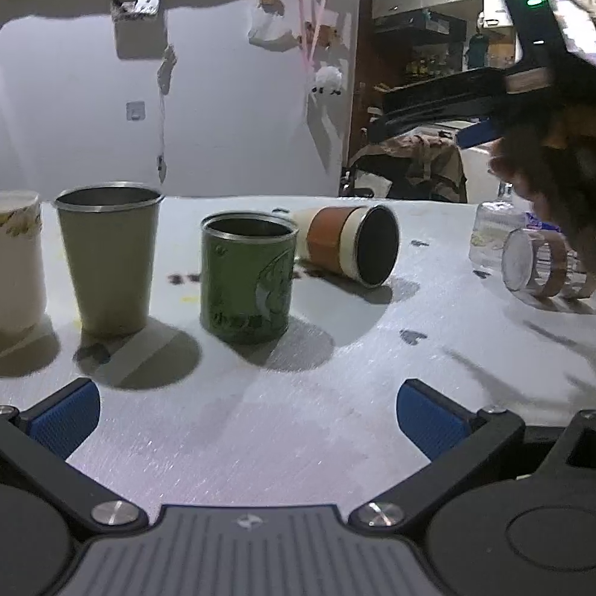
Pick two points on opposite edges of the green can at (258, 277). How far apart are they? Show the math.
Actual size ≈ 6.8 cm
Endpoints: (201, 277), (292, 278)
Apparent size = sqrt((292 - 201)^2 + (278 - 277)^2) = 91 px
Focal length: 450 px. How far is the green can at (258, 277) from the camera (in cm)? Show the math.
Distance = focal length * actual size / apparent size = 450 * 6.8 / 91 = 33.6 cm
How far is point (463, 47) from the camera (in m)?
2.63
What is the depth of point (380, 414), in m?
0.26
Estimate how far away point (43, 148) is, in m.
1.20
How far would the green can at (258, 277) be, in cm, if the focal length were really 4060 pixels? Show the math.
Distance = focal length * actual size / apparent size = 4060 * 6.8 / 91 = 303.4 cm
